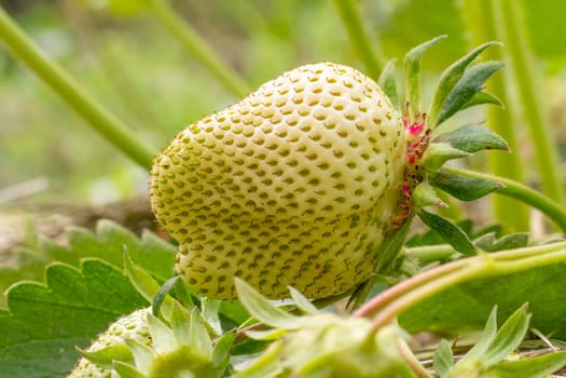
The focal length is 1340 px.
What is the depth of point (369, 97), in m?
0.176
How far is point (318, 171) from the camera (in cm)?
17.2
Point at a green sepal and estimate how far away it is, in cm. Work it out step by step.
Pixel: (452, 81)
Edge pixels: (427, 121), (492, 41)
Apparent span = √((492 − 427)² + (121 − 41)²) = 103 px
Actual span ≈ 1.4 cm
Depth = focal length × actual span ÷ apparent span = 1340 × 1.4 ÷ 103 = 18.2 cm
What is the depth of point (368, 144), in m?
0.173
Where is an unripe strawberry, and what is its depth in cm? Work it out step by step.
Pixel: (285, 186)
Edge pixels: (177, 253), (397, 115)
Apparent span = √((397 − 177)² + (253 − 115)²) = 260 px
Actual span ≈ 3.4 cm
Depth = focal length × actual span ÷ apparent span = 1340 × 3.4 ÷ 260 = 17.5 cm
